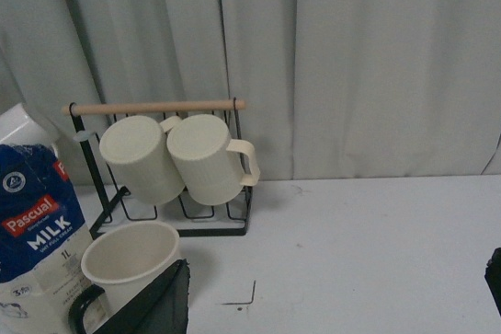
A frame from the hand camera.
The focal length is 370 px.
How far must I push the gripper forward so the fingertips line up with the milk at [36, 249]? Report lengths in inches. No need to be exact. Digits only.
6

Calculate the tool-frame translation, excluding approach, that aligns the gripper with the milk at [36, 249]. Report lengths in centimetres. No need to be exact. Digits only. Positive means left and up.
[+23, -14]

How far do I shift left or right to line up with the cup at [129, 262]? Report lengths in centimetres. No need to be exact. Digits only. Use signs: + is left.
+20

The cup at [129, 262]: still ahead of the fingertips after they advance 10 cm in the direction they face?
Yes

